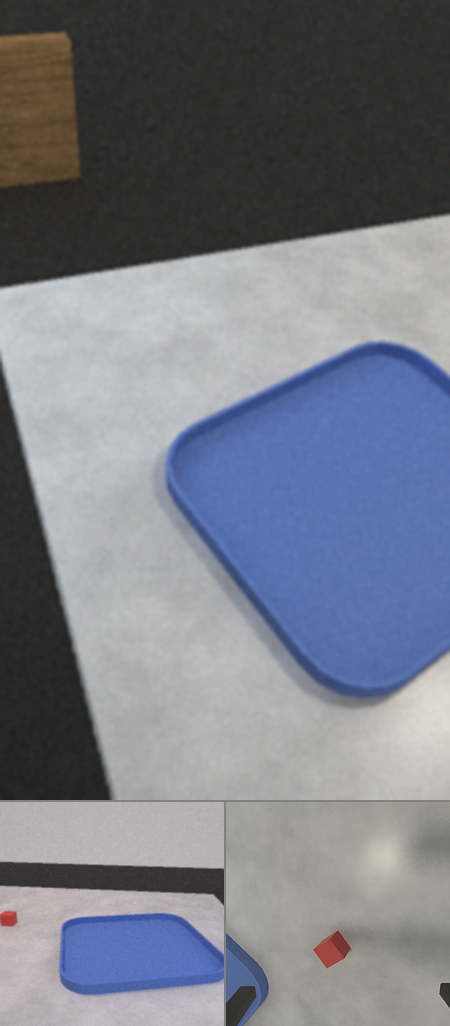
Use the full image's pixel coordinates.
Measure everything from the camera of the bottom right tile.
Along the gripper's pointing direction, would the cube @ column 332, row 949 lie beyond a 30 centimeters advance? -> No.
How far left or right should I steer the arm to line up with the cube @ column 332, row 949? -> Left by 1.6 centimeters.
